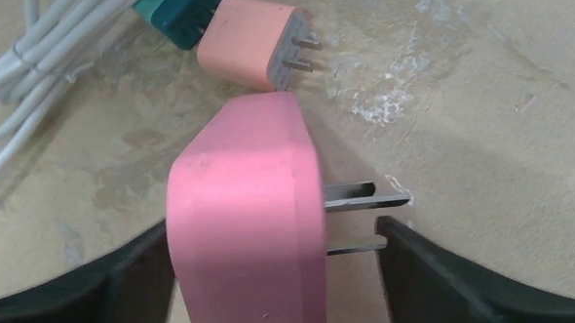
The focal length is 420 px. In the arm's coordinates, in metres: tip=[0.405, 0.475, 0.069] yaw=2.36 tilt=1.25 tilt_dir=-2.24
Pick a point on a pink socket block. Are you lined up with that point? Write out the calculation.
Pink socket block: pixel (247, 214)
Going straight down, the gripper lands at: (279, 226)
Gap right in the picture ≈ 0.013 m (measured parallel to the ground, though from here the point appears left of the landing spot)
Gap up in the picture ≈ -0.011 m (measured parallel to the ground, though from here the point appears above the landing spot)
Picture right, in the arm's axes = (cos(yaw), sin(yaw)) = (cos(2.36), sin(2.36)) = (-0.710, 0.704)
Picture up, in the arm's axes = (-sin(yaw), cos(yaw)) = (-0.704, -0.710)
Move = gap right * picture right + gap up * picture up = 0.013 * (-0.710, 0.704) + (-0.011) * (-0.704, -0.710) = (-0.001, 0.017) m
Goal = tip + move = (0.405, 0.475) + (-0.001, 0.017) = (0.404, 0.492) m
Length of the move = sqrt((-0.001)^2 + 0.017^2) = 0.017 m
Lined up (within 0.02 m)? 0.017 < 0.02, so yes
